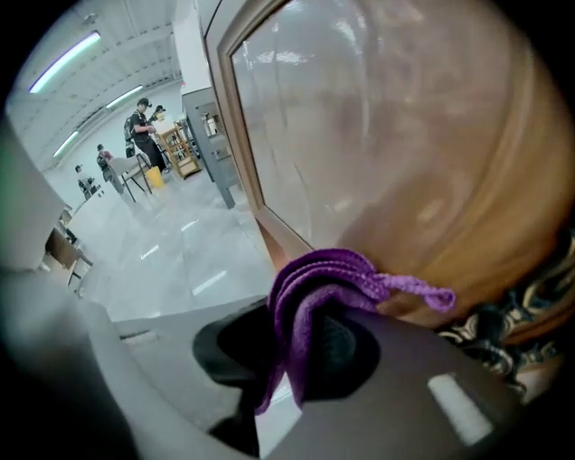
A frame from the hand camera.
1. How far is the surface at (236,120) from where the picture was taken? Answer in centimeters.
Seen from the camera, the surface at (236,120) lies at a depth of 13 cm.
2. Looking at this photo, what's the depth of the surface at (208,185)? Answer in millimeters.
The distance from the camera to the surface at (208,185) is 1319 mm.
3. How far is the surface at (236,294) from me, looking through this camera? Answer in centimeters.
The camera sees the surface at (236,294) at a depth of 60 cm.
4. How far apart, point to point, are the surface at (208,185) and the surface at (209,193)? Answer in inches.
Measured in 3D, the distance from the surface at (208,185) to the surface at (209,193) is 8 in.
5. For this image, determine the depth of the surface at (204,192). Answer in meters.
Looking through the camera, the surface at (204,192) is about 1.23 m away.
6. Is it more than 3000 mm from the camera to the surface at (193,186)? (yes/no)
No
